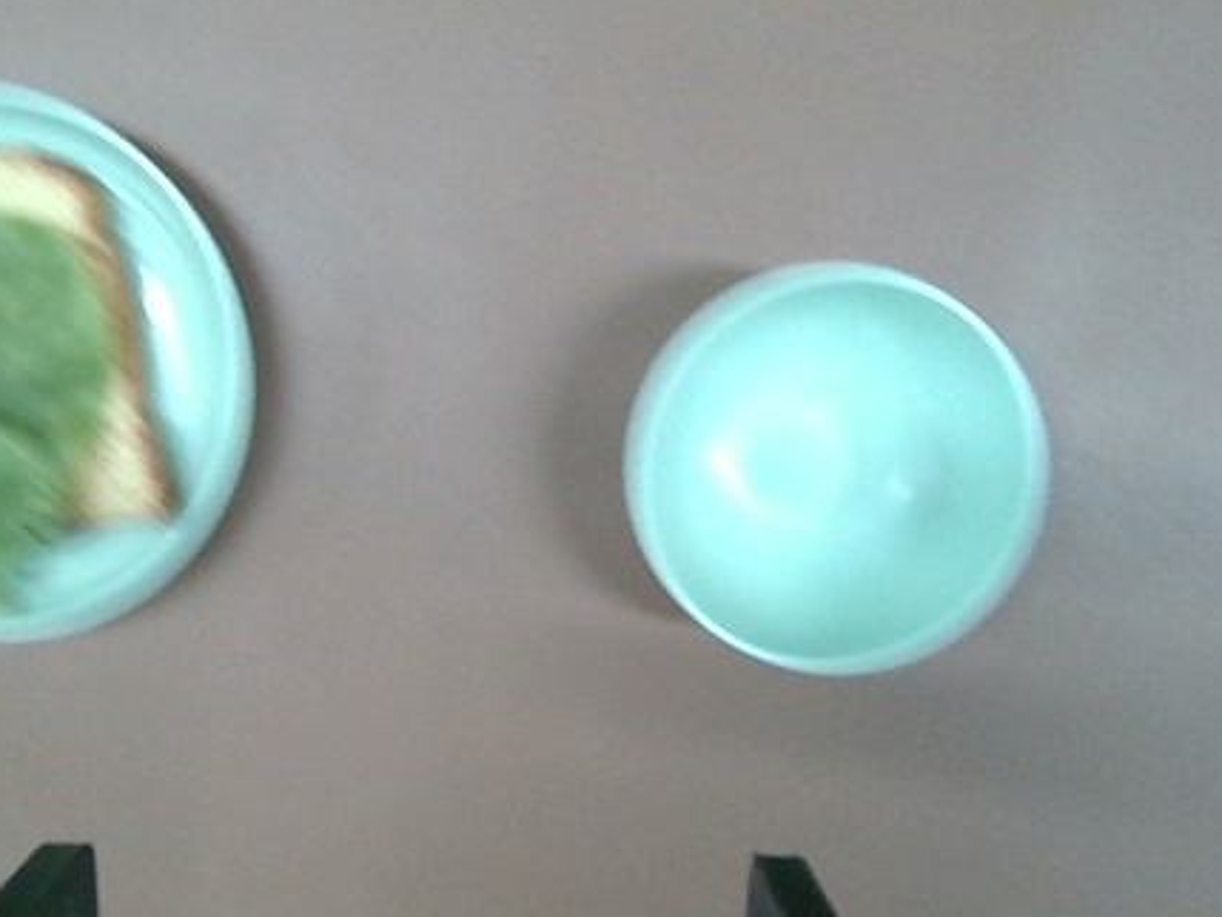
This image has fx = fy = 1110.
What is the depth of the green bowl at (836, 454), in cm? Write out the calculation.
Real span ≈ 13.4 cm
Opposite edges: (745, 651), (927, 286)
Span in pixels = √((927 - 745)² + (651 - 286)²) = 408 px
Distance from the camera = focal length × real span / span in pixels = 1110 × 13.4 / 408 = 36.5 cm
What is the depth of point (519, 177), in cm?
40.8
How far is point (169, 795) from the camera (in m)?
0.44
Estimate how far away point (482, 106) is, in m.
0.41
